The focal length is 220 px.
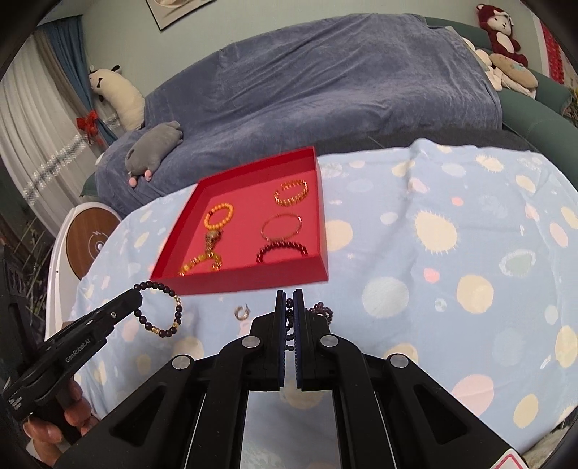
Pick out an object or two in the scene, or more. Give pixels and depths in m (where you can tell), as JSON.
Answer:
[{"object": "dark wooden bead bracelet", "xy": [158, 308]}, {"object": "pale blue tablecloth", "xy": [433, 288], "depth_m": 0.188}, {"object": "small silver ring", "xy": [242, 312]}]

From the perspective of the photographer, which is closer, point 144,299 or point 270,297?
point 270,297

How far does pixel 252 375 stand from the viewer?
2.62 inches

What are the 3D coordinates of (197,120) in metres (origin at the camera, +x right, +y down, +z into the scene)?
(-0.597, -0.789, 1.197)

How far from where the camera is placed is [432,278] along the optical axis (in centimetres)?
19.5

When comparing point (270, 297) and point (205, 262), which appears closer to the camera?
point (270, 297)

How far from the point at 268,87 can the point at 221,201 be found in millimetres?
963

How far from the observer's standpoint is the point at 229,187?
0.433 m

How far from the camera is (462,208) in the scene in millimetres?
237

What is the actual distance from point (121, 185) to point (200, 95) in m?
0.758

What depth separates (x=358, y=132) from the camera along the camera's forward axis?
0.779m

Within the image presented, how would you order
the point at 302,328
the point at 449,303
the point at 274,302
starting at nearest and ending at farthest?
the point at 302,328
the point at 449,303
the point at 274,302

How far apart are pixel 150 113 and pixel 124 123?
1.059 ft

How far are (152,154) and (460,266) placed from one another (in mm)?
1326

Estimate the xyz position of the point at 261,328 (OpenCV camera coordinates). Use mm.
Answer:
(-13, 37, 92)

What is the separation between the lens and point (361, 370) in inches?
2.44

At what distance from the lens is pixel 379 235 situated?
259 millimetres

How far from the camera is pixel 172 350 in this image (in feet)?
0.775
